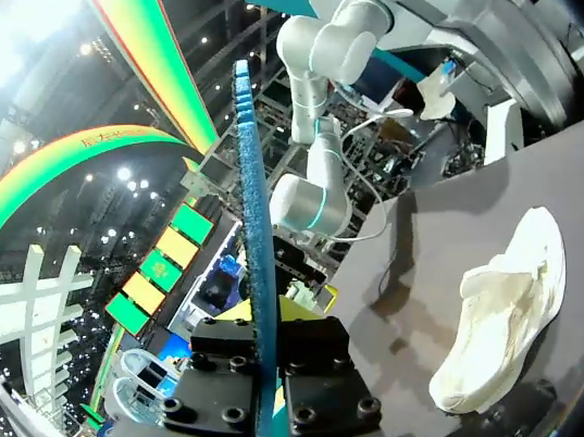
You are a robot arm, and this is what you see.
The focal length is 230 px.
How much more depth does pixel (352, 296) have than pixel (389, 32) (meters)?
Roughly 0.3 meters farther from the camera.
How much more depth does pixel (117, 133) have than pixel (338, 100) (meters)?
Roughly 1.1 meters farther from the camera.
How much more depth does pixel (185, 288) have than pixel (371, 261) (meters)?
Roughly 6.1 meters farther from the camera.
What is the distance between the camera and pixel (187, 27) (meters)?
I'd say 3.5 meters.
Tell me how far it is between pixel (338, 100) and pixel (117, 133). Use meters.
They're about 4.5 meters apart.
